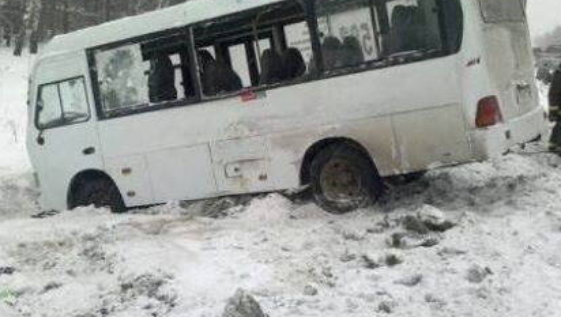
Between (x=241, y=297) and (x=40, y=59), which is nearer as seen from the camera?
(x=241, y=297)

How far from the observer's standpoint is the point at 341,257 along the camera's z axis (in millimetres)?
7012

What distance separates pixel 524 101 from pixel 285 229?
304cm

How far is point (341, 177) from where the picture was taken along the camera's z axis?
8.90 m

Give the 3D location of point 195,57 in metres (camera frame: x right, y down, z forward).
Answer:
(-1.03, -1.22, 9.49)

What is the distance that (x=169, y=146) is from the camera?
32.4 ft

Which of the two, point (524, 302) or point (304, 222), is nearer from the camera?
point (524, 302)

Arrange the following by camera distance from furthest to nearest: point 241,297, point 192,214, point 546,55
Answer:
point 546,55, point 192,214, point 241,297

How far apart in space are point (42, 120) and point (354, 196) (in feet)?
15.8

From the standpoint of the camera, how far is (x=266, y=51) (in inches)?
356

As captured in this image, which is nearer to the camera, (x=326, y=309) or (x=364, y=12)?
(x=326, y=309)

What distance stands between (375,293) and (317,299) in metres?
0.44

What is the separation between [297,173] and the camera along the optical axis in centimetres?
904

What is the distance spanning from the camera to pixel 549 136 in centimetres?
1232

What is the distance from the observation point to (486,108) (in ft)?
25.9

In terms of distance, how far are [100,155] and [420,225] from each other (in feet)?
15.9

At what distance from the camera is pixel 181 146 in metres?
9.76

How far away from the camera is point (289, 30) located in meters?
8.88

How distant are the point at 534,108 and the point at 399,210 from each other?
208cm

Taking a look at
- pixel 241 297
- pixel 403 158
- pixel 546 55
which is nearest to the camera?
pixel 241 297

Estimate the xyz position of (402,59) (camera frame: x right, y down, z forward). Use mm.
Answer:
(1256, -1026, 8092)

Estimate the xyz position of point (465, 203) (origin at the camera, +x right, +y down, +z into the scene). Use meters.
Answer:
(2.03, 0.49, 8.66)

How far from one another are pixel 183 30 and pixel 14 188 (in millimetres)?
4887
